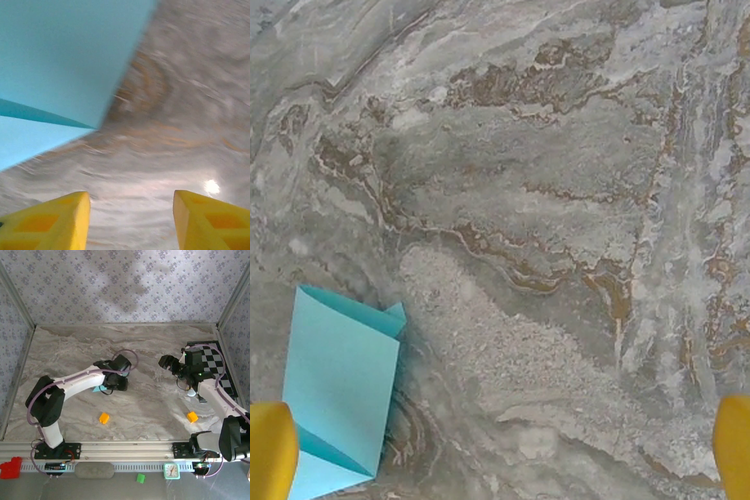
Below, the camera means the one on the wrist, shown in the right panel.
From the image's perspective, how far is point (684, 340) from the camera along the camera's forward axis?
21.7cm

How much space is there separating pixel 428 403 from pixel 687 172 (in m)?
0.200

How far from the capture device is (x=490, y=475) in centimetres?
27.3

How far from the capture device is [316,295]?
1.176ft

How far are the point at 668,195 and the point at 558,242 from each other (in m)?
0.061

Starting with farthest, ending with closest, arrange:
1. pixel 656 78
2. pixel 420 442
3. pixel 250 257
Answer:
pixel 250 257 > pixel 420 442 > pixel 656 78

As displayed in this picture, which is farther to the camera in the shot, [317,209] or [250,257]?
[250,257]

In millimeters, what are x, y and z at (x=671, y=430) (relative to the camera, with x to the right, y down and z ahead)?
(73, 77, 216)

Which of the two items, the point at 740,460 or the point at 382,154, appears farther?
the point at 382,154

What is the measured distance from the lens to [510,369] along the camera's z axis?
0.272 m

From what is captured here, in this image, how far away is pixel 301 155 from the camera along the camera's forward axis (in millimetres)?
445

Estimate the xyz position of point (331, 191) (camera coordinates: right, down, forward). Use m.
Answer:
(-0.136, -0.048, 0.405)

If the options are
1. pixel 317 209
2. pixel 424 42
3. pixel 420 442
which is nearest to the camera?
pixel 420 442

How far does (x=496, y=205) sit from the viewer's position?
0.960ft

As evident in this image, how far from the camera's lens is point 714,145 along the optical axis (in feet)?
0.713

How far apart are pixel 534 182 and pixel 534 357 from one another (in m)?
0.094

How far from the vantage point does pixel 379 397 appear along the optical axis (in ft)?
1.050

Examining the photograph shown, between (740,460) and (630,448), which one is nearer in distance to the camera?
(740,460)

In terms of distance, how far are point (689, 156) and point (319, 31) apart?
37.4 cm

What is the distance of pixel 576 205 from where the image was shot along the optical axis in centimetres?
25.9

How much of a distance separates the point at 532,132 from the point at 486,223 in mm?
58

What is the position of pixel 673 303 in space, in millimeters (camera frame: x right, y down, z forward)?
(76, 23, 221)

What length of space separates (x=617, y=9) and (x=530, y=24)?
5.7 cm
